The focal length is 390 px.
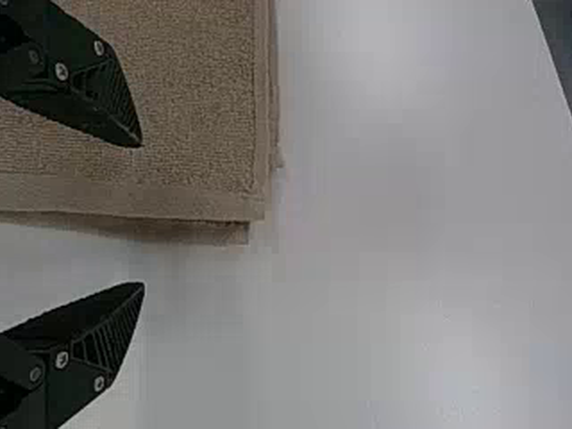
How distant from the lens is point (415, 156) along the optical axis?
0.274 m

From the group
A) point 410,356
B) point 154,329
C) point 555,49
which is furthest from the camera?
point 555,49

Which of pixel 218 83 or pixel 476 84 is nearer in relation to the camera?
pixel 218 83

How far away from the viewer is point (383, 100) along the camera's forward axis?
28.0cm

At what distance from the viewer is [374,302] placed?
0.782 feet

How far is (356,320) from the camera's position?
9.15 inches

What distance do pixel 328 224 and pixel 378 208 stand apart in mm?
38

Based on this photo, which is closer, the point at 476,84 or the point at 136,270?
the point at 136,270

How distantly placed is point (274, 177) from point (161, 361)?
4.84 inches

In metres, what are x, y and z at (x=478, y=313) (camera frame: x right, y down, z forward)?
(0.126, 0.065, 0.253)

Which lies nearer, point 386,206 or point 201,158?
point 201,158

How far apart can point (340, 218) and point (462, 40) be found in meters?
0.192

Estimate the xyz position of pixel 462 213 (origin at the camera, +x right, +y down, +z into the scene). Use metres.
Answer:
(0.123, -0.001, 0.270)

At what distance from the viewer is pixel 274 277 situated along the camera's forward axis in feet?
0.744

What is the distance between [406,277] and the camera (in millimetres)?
248

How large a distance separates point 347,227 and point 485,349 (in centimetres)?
11.8

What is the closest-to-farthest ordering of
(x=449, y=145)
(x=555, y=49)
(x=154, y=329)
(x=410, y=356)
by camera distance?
(x=154, y=329), (x=410, y=356), (x=449, y=145), (x=555, y=49)

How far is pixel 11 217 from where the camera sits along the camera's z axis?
0.204 m

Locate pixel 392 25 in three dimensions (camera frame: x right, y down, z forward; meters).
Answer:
(0.083, -0.147, 0.300)

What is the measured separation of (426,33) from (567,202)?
0.559 ft

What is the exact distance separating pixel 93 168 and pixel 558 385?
32.0 centimetres

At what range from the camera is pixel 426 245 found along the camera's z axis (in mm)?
257

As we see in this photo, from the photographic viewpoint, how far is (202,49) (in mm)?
244
